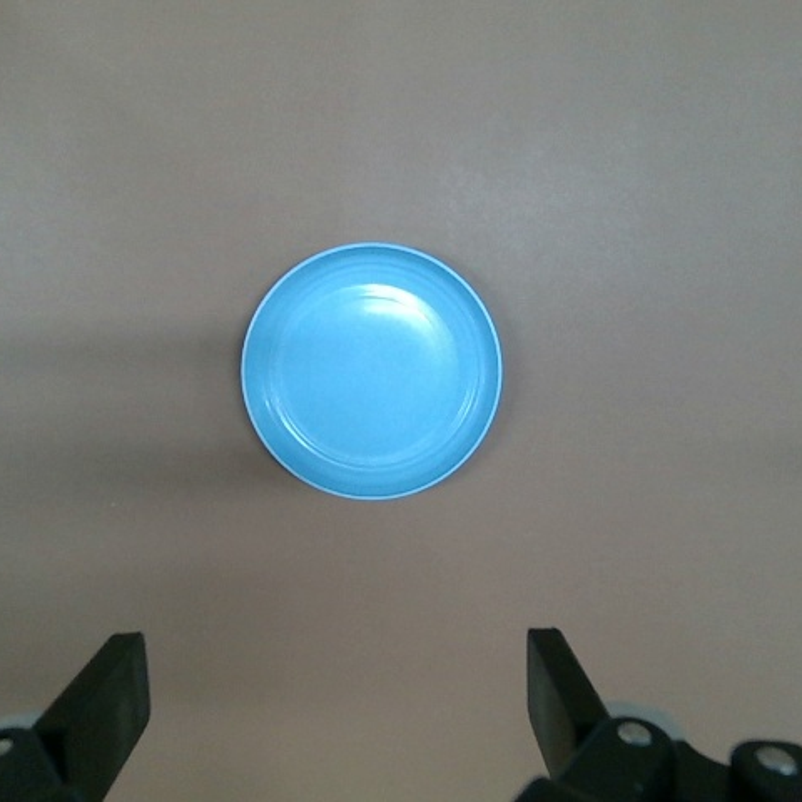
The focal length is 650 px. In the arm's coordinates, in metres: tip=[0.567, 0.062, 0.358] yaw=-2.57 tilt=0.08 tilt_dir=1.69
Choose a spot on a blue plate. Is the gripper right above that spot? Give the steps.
Blue plate: pixel (371, 363)
Going straight down, the gripper lands at: (379, 395)
Offset right in the image ≈ -0.005 m
Offset up in the image ≈ 0.025 m
Image right, in the arm's axes = (cos(yaw), sin(yaw)) = (cos(-2.57), sin(-2.57)) = (-0.841, -0.541)
Image up, in the arm's axes = (-sin(yaw), cos(yaw)) = (0.541, -0.841)
Move = offset right × image right + offset up × image up = -0.005 × (-0.841, -0.541) + 0.025 × (0.541, -0.841) = (0.018, -0.018) m
Target = tip + move = (0.567, 0.062) + (0.018, -0.018) = (0.585, 0.044) m
Length of the move = √(0.018² + (-0.018)²) = 0.025 m
Lined up (within 0.02 m)? 0.025 ≥ 0.02, so no
